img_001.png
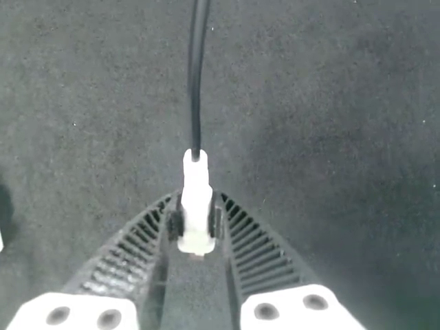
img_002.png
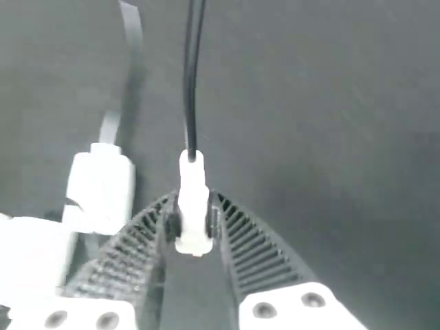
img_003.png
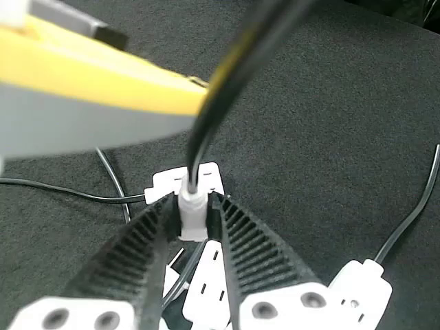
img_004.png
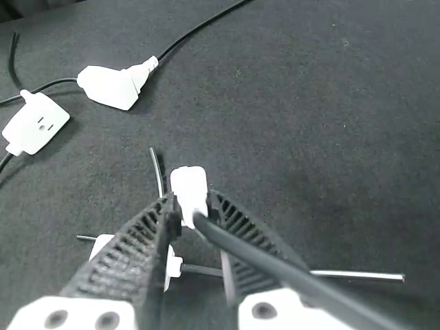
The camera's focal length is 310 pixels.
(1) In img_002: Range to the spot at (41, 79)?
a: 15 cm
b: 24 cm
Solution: b
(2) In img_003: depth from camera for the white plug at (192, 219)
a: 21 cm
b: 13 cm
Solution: b
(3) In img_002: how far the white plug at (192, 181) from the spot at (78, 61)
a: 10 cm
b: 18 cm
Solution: b
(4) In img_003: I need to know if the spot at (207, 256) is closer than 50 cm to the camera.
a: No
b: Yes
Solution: b
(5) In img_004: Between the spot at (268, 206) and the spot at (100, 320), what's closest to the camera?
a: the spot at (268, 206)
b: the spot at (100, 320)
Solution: b
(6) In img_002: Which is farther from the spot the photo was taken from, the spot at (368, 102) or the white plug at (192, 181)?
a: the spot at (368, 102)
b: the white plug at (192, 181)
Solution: a
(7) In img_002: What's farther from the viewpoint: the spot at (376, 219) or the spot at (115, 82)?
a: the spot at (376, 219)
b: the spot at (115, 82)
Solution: b
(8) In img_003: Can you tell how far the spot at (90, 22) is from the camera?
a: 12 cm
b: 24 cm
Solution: a
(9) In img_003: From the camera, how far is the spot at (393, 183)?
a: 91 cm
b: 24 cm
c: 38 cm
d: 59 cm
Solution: b
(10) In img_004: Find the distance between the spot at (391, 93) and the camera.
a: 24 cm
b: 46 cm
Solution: a
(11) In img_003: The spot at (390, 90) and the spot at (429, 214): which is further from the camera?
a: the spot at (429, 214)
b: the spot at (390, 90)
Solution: b
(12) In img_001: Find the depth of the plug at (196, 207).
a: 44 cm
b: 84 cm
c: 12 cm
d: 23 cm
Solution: c
